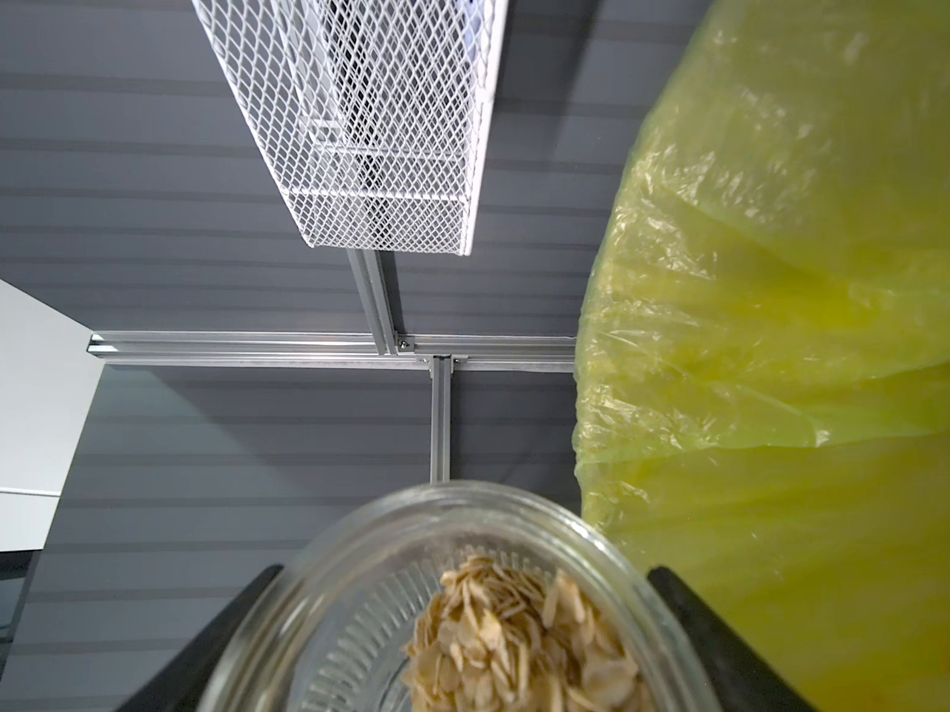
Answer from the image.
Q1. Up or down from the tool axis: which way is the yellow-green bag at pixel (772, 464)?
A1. down

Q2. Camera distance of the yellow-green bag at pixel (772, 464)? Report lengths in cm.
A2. 18.8

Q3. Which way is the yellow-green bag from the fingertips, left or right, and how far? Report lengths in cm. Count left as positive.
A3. -13.6

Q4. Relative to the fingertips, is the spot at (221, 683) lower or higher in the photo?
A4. lower

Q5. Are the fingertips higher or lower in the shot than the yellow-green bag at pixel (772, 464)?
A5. lower

